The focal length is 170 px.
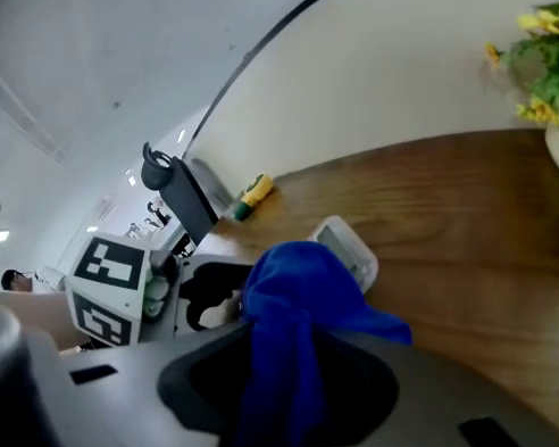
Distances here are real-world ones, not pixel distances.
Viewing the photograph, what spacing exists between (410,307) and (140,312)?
199 mm

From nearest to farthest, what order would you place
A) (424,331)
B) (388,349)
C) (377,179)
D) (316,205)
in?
(388,349) < (424,331) < (377,179) < (316,205)

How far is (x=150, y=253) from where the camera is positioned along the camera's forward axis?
144mm

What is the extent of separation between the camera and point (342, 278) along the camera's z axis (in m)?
0.108

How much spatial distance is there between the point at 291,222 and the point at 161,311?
0.712ft

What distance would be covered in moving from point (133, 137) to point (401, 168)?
4.280m

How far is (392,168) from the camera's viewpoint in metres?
0.218

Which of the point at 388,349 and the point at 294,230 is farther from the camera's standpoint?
the point at 294,230

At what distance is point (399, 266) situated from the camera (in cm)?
13.0

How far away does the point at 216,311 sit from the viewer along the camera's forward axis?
22.8cm

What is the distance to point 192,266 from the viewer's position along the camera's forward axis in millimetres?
189

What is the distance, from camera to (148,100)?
2.557 meters

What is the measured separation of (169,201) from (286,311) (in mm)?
1041

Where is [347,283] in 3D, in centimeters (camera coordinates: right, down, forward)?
(4.6, 4.0, 10.7)

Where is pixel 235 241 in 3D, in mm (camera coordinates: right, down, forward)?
(-96, 39, 369)

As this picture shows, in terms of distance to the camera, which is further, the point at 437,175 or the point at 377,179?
the point at 377,179

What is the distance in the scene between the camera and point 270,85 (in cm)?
29.4

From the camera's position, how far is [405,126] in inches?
8.80

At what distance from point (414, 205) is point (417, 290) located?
0.320 ft

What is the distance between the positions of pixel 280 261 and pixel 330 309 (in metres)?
0.046

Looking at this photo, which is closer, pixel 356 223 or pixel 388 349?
pixel 388 349

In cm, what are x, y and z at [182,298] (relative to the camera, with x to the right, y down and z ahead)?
(-10.3, 7.8, 15.8)

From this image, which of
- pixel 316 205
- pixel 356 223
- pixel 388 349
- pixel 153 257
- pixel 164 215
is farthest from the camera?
pixel 164 215
